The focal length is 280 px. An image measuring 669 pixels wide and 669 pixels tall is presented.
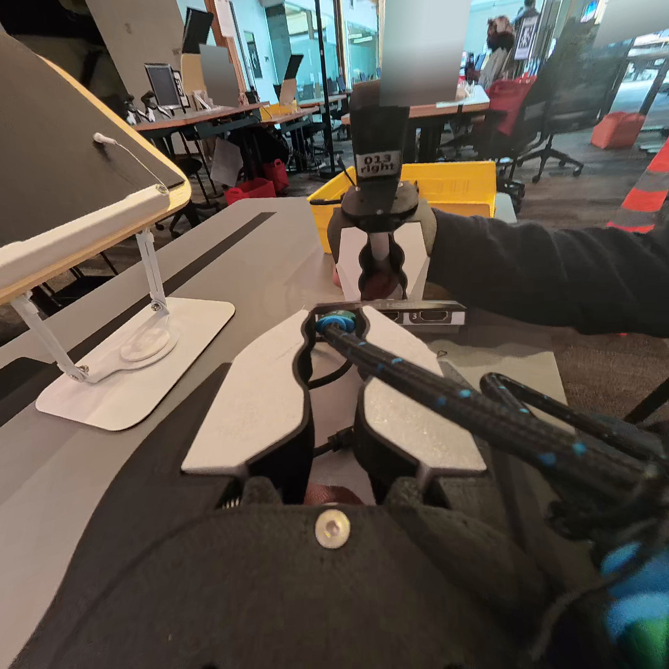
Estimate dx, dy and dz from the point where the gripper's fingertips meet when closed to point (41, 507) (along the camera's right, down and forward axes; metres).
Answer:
(-0.258, 0.162, 0.104)

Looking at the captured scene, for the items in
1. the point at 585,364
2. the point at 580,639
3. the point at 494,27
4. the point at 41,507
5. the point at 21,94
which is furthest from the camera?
the point at 494,27

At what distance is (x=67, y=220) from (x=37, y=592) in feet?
0.975

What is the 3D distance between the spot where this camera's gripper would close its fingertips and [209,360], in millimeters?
275

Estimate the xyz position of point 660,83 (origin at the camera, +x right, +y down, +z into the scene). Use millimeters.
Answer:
(3539, -2729, 3051)

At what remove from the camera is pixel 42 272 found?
9.33 inches

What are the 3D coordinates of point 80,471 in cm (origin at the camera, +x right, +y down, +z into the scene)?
(-24.3, 13.1, 26.8)

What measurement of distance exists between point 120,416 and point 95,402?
48mm

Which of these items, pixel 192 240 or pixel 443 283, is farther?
pixel 192 240

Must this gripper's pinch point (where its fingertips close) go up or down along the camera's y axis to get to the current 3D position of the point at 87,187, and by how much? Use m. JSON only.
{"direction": "up", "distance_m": 0.138}

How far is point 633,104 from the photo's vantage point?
3.737 meters

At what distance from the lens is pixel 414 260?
0.229m

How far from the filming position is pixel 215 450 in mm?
66

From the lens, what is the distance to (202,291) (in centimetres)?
49.4

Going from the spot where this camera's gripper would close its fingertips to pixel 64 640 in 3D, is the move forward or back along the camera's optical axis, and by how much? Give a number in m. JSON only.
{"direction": "back", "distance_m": 0.102}

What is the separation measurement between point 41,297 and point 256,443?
220.3 cm

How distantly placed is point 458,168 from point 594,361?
3.576 ft

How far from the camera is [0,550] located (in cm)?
22.6

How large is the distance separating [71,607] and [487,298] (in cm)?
37.8

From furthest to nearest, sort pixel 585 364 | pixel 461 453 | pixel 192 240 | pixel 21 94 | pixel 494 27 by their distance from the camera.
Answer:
pixel 494 27 → pixel 585 364 → pixel 192 240 → pixel 21 94 → pixel 461 453

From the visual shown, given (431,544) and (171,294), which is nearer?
(431,544)

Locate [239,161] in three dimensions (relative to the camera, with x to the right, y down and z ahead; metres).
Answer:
(-1.116, -2.022, 3.288)

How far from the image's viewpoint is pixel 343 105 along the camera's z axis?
4400 millimetres

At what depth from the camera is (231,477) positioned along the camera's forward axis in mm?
62

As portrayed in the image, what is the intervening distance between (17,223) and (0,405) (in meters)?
0.257

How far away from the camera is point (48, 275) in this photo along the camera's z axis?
0.243 meters

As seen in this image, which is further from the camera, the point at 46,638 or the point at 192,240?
the point at 192,240
